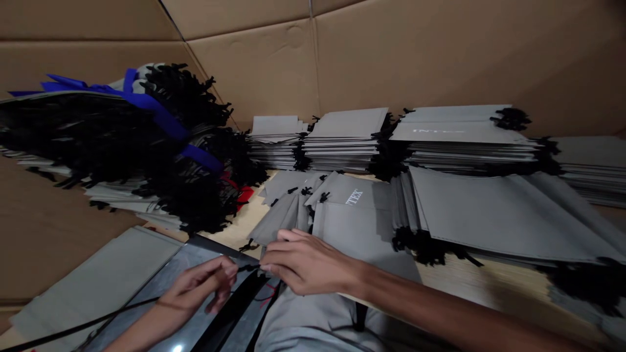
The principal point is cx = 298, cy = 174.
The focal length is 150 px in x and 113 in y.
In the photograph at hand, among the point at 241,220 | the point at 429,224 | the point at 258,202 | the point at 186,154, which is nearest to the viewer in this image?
the point at 429,224

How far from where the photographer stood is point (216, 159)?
33.7cm

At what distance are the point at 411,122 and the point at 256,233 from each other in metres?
0.500

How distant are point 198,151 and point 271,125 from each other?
33.2 cm

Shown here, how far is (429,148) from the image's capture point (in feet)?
1.033

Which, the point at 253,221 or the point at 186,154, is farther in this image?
the point at 253,221

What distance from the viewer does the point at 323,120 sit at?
1.594 feet

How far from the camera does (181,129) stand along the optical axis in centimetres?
26.0

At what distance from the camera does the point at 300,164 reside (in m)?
0.482

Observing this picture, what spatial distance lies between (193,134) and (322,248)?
34.8cm

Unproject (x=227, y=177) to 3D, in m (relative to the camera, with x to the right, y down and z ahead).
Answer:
(-0.177, 0.011, 0.382)

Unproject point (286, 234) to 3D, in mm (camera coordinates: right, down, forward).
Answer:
(-21, 137, 262)

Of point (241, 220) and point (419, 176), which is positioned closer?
point (419, 176)

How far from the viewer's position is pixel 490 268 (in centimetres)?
22.7

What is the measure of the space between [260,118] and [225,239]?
0.534 metres

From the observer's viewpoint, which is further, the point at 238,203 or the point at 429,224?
the point at 238,203

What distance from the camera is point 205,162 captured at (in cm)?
31.4

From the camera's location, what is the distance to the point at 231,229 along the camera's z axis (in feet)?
1.177

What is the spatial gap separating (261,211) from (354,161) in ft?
0.965

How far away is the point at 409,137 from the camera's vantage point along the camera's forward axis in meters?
0.328

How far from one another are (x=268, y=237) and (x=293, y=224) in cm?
5.9

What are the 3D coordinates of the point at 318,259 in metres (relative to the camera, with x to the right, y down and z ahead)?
(0.028, 0.158, 0.215)

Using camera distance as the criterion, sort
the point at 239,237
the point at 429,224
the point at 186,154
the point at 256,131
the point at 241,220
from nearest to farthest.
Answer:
1. the point at 429,224
2. the point at 186,154
3. the point at 239,237
4. the point at 241,220
5. the point at 256,131
